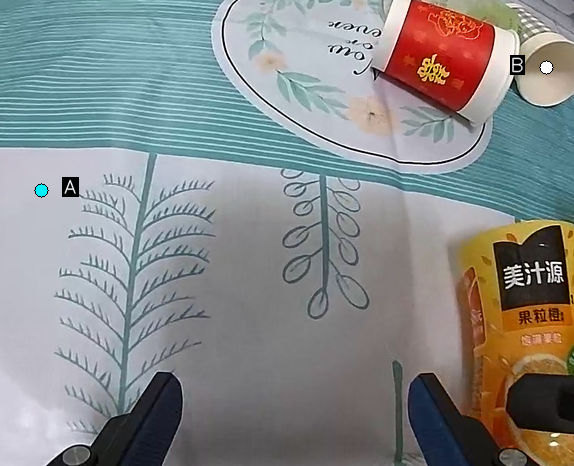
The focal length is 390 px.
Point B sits 26 cm from the camera.
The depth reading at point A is 15 cm.
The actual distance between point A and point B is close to 37 cm.
